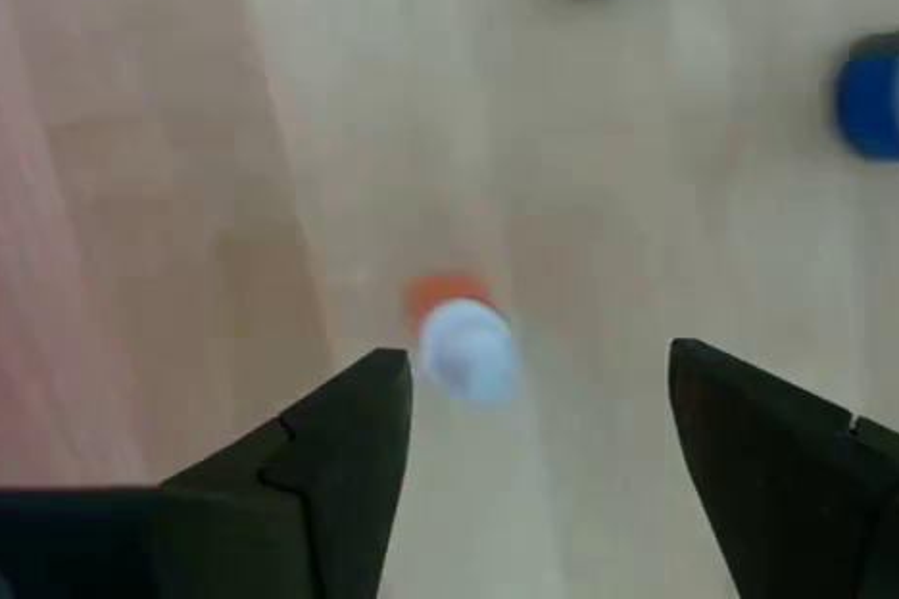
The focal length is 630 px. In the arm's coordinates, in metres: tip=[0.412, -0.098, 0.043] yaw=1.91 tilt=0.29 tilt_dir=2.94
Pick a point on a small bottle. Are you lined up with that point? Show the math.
Small bottle: pixel (469, 350)
Where the gripper would land: (523, 342)
Offset right in the picture ≈ -0.012 m
Offset up in the picture ≈ 0.000 m
Picture right, in the arm's axes = (cos(yaw), sin(yaw)) = (cos(1.91), sin(1.91)) = (-0.333, 0.943)
Picture up, in the arm's axes = (-sin(yaw), cos(yaw)) = (-0.943, -0.333)
Move = offset right · picture right + offset up · picture up = -0.012 · (-0.333, 0.943) + 0.000 · (-0.943, -0.333) = (0.004, -0.011) m
New position = tip + move = (0.412, -0.098) + (0.004, -0.011) = (0.416, -0.109) m
Length of the move = √(0.004² + (-0.011)²) = 0.012 m
Lined up (within 0.02 m)? 0.012 < 0.02, so yes
